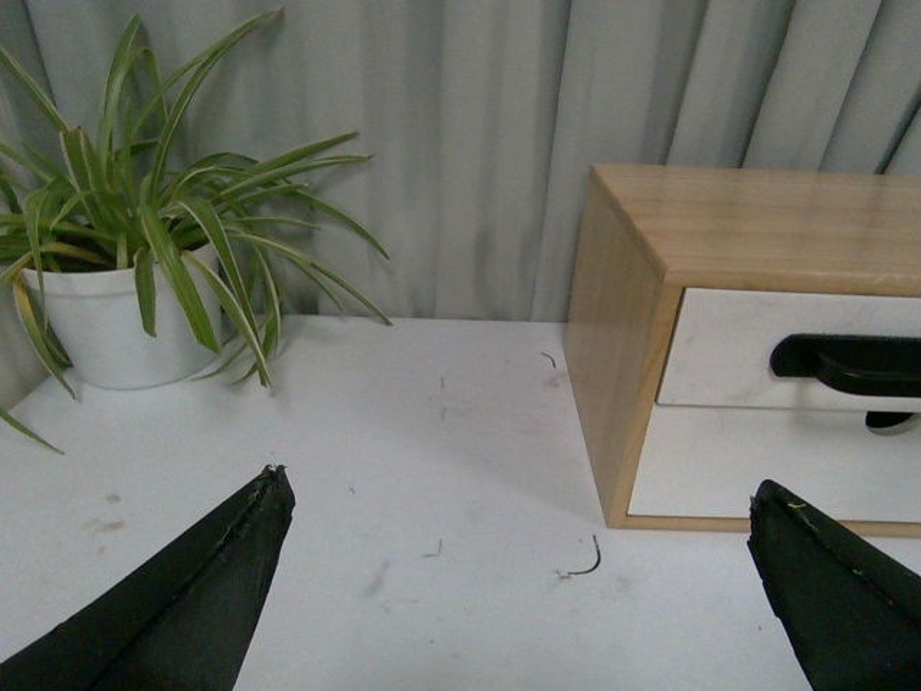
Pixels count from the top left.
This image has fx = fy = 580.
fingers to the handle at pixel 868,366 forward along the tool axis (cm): 20.4
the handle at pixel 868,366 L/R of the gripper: right
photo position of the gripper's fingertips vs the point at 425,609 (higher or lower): higher
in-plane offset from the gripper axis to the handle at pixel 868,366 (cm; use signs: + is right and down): (22.8, 10.2)
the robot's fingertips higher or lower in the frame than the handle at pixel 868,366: lower
